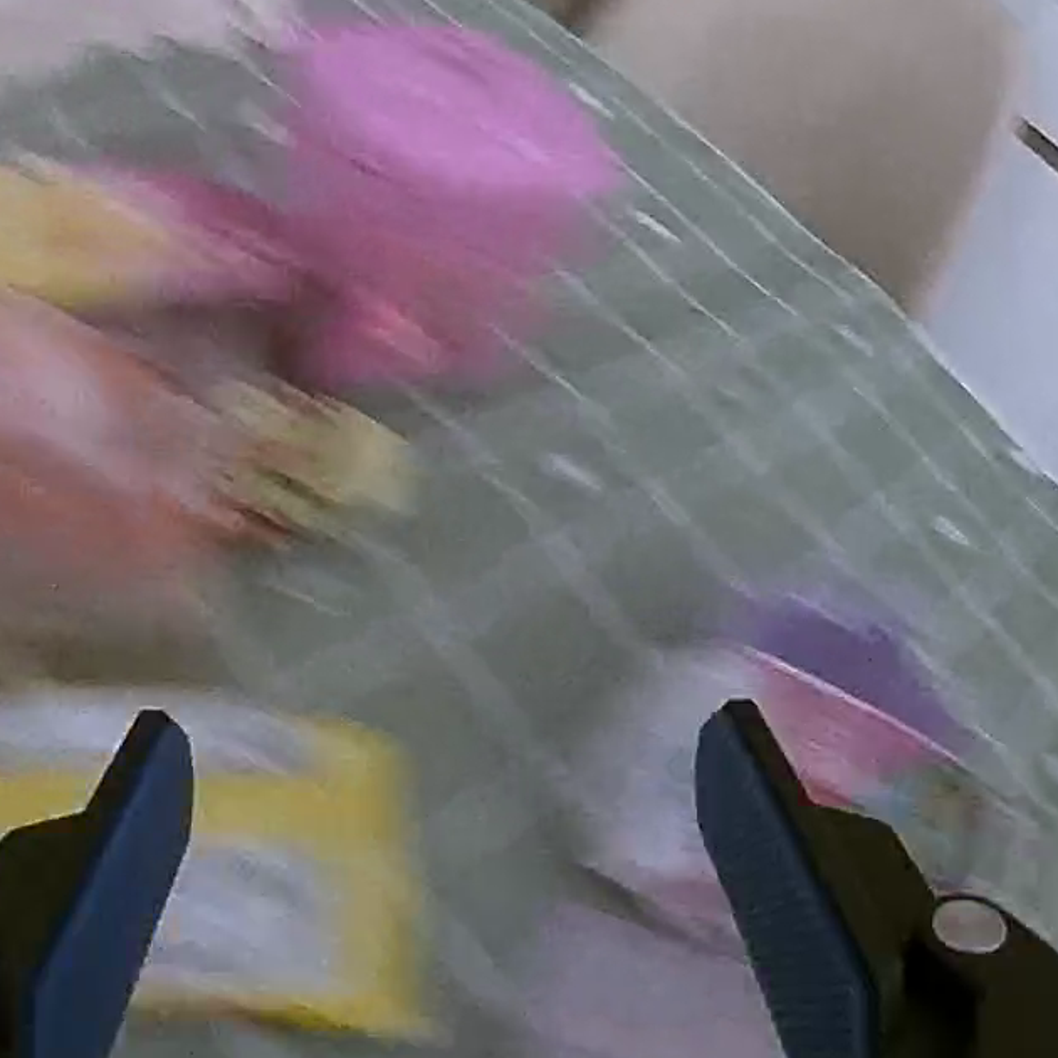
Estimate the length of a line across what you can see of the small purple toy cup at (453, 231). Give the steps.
Real size ≈ 10.7 cm
Edges: (453, 27), (453, 383)
Apparent size = 383 - 27 = 356 px
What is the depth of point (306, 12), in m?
0.475
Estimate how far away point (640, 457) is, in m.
0.338
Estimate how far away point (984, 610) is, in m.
0.353
